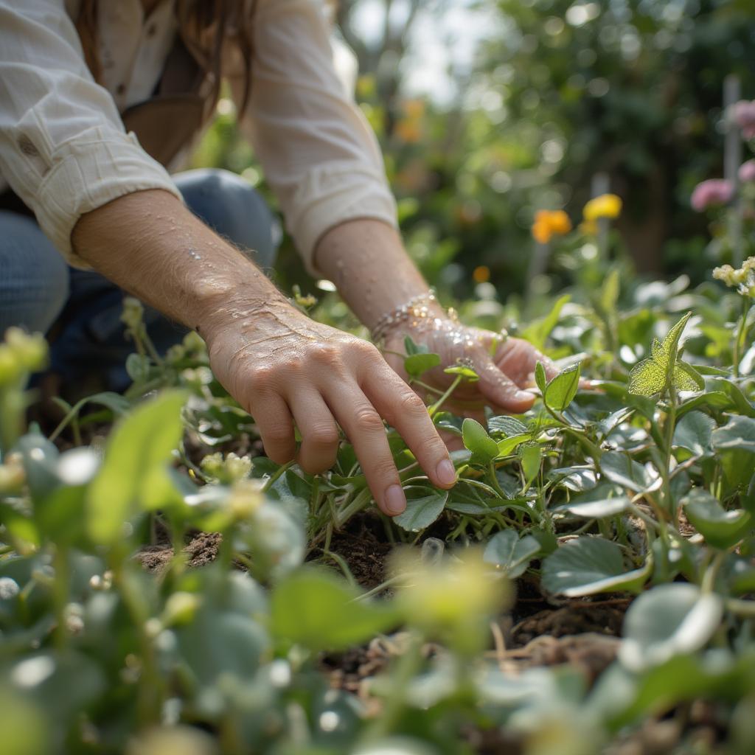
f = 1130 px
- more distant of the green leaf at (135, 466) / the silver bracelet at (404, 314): the silver bracelet
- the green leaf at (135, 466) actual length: 67 millimetres
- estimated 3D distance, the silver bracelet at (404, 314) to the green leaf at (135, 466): 428 millimetres
